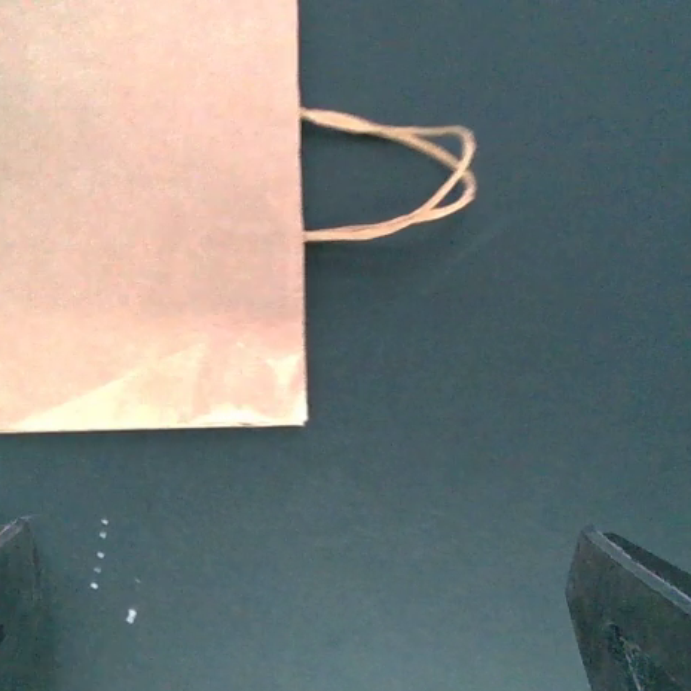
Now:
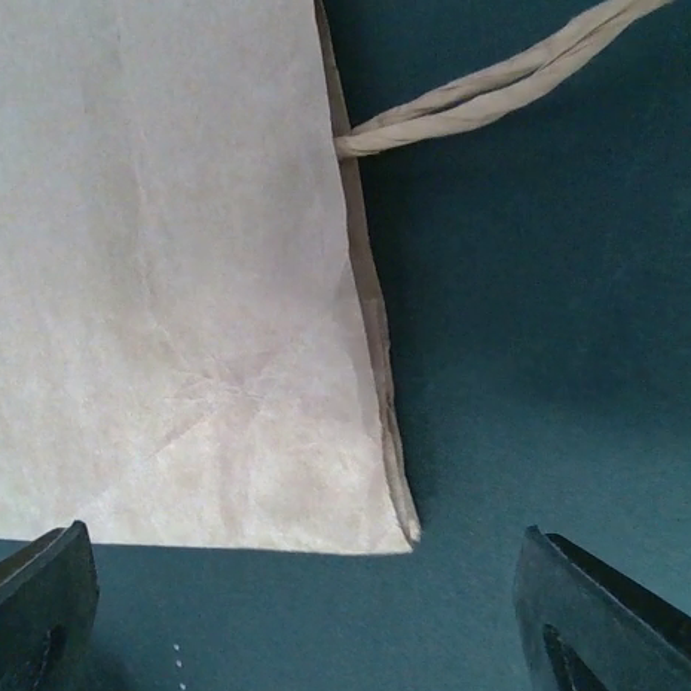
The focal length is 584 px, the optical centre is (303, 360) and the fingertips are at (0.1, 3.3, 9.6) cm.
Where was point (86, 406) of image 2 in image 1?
[103, 333]
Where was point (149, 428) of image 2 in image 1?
[150, 348]
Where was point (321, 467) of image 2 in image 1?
[268, 373]
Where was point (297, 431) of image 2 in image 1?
[257, 354]
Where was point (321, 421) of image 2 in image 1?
[273, 349]
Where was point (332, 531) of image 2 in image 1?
[267, 407]
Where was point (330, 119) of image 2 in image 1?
[302, 222]
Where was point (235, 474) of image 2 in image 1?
[211, 377]
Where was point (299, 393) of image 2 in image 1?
[262, 335]
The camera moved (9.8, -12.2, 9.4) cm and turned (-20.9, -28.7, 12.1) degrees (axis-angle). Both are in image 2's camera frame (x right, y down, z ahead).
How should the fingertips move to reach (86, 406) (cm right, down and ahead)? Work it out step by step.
Same point in image 1: (103, 333)
Lens distortion: small
Without the rotation = (103, 333) rotated by (20.9, 28.7, -12.1) degrees = (376, 123)
Parallax in x = 376 - 86 = 290 px
Pixels from centre = 376 - 303 = 73 px
Depth = (focal length * move right - pixels from centre * move ahead) / parallax = (584 * 9.8 - 73 * 9.4) / 290 = (5723.2 - 686.2) / 290 = 5037 / 290 = 17.4 cm
Right of the camera = (x - centre x) * depth / focal length = (86 - 303) * 17.4 / 584 = -6.5 cm
Down from the camera = (y - centre y) * depth / focal length = (406 - 360) * 17.4 / 584 = 1.4 cm
From the fingertips = (right, down, depth) - fingertips = (-6.5, 1.4, 17.4) - (0.1, 3.3, 9.6) = (-6.6, -1.9, 7.8) cm
Between the fingers? no
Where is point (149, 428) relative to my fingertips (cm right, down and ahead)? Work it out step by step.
Same point in image 1: (150, 348)
Lens distortion: small
Without the rotation = (150, 348) rotated by (20.9, 28.7, -12.1) degrees = (426, 124)
Parallax in y = 124 - 428 = -304 px
Pixels from centre = 124 - 360 = -236 px
Depth = (focal length * move down - pixels from centre * move ahead) / parallax = (584 * (-12.2) - (-236) * 9.4) / (-304) = (-7124.8 - (-2218.4)) / (-304) = -4906.4 / (-304) = 16.1 cm
Right of the camera = (x - centre x) * depth / focal length = (149 - 303) * 16.1 / 584 = -4.2 cm
Down from the camera = (y - centre y) * depth / focal length = (428 - 360) * 16.1 / 584 = 1.9 cm
From the fingertips = (right, down, depth) - fingertips = (-4.2, 1.9, 16.1) - (0.1, 3.3, 9.6) = (-4.3, -1.4, 6.5) cm
Between the fingers? no
